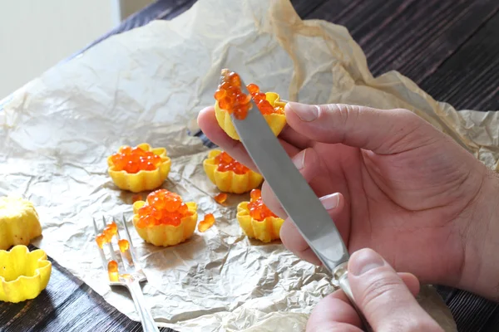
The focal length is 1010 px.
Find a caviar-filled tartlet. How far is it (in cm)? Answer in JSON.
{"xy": [243, 104], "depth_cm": 52.0}
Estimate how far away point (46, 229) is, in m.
0.639
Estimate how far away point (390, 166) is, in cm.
58.0
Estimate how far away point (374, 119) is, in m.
0.555
